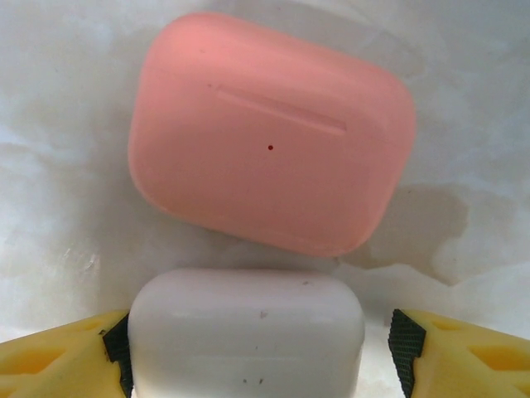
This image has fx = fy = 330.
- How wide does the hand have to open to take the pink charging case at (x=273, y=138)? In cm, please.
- 5.7 cm
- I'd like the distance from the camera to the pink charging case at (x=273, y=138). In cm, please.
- 6.3 cm
